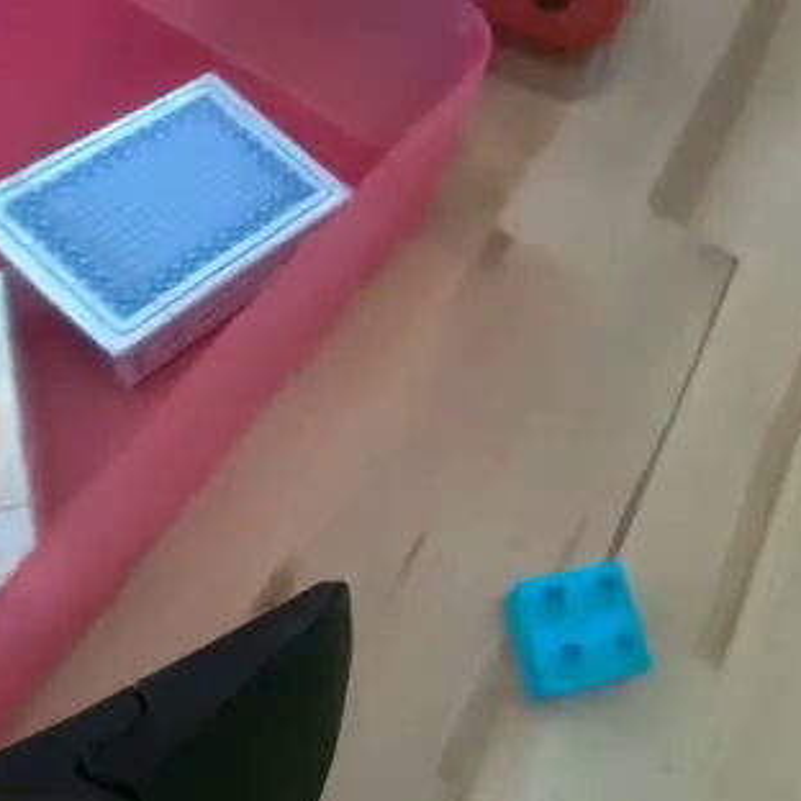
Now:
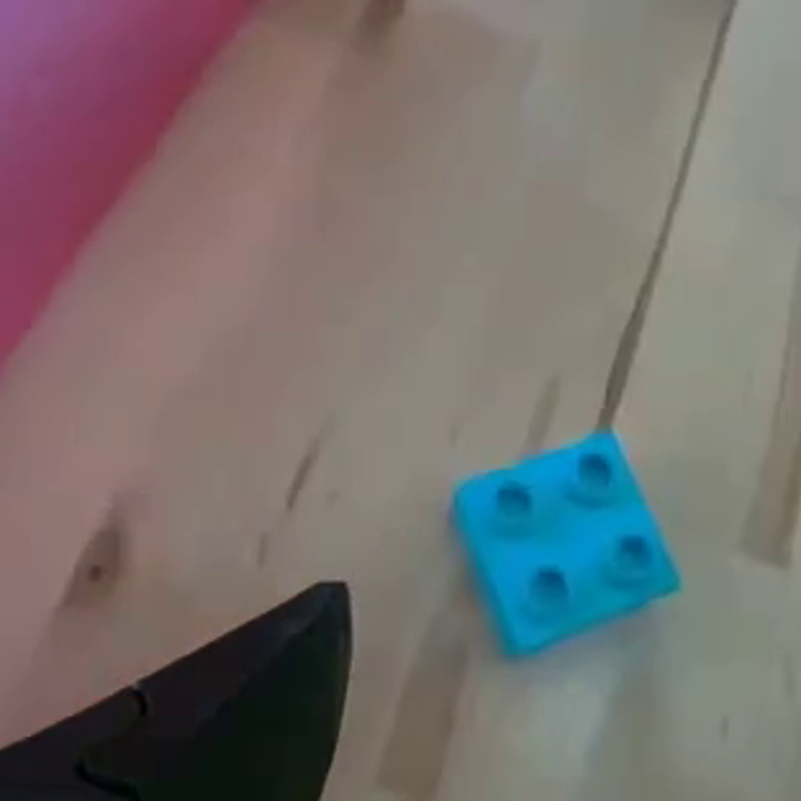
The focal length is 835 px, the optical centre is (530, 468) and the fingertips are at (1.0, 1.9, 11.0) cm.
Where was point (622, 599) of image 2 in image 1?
[616, 671]
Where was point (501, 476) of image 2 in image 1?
[546, 579]
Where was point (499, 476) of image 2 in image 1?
[544, 579]
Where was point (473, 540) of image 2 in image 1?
[522, 619]
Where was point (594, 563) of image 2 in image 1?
[601, 645]
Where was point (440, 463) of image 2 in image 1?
[499, 566]
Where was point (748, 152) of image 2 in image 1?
[730, 380]
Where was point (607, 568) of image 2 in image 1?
[609, 650]
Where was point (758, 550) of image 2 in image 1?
[704, 655]
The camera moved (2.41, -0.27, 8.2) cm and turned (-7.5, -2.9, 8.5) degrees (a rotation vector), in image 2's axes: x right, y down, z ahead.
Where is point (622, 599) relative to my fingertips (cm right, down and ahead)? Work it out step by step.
Same point in image 1: (616, 671)
Lens distortion: small
Without the rotation = (616, 671) rotated by (7.5, 2.9, -8.5) degrees = (677, 542)
Shift in y = 542 - 599 = -57 px
Pixels from centre = 542 - 468 = 74 px
Depth = (focal length × move down - pixels from centre × move ahead) / shift = (835 × (-0.27) - 74 × 8.2) / (-57) = (-225.45 - 606.8) / (-57) = -832.25 / (-57) = 14.6 cm
Right of the camera = (x - centre x) × depth / focal length = (622 - 530) × 14.6 / 835 = 1.6 cm
Down from the camera = (y - centre y) × depth / focal length = (599 - 468) × 14.6 / 835 = 2.3 cm
Offset = (right, down, depth) - fingertips = (1.6, 2.3, 14.6) - (1.0, 1.9, 11.0) = (0.6, 0.4, 3.6) cm
Is that point where the fingertips would close? no
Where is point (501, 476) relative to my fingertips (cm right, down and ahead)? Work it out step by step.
Same point in image 1: (546, 579)
Lens distortion: small
Without the rotation = (546, 579) rotated by (7.5, 2.9, -8.5) degrees = (596, 463)
Shift in x = 596 - 501 = 95 px
Pixels from centre = 596 - 530 = 66 px
Depth = (focal length × move right - pixels from centre × move ahead) / shift = (835 × 2.41 - 66 × 8.2) / 95 = (2012.35 - 541.2) / 95 = 1471.15 / 95 = 15.5 cm
Right of the camera = (x - centre x) × depth / focal length = (501 - 530) × 15.5 / 835 = -0.5 cm
Down from the camera = (y - centre y) × depth / focal length = (476 - 468) × 15.5 / 835 = 0.1 cm
Offset = (right, down, depth) - fingertips = (-0.5, 0.1, 15.5) - (1.0, 1.9, 11.0) = (-1.5, -1.8, 4.5) cm
Is that point where the fingertips would close? no
